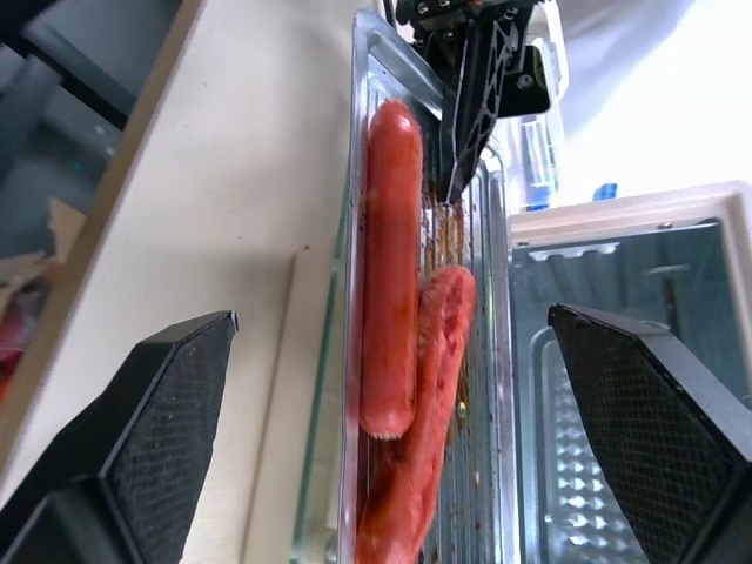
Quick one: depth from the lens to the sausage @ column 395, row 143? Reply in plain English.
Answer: The sausage @ column 395, row 143 sits 14.3 cm from the camera.
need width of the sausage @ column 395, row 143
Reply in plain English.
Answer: A grasp on the sausage @ column 395, row 143 requires a jaw opening of about 1.7 cm.
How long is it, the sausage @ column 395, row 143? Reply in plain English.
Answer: At full length, the sausage @ column 395, row 143 measures close to 10.3 cm.
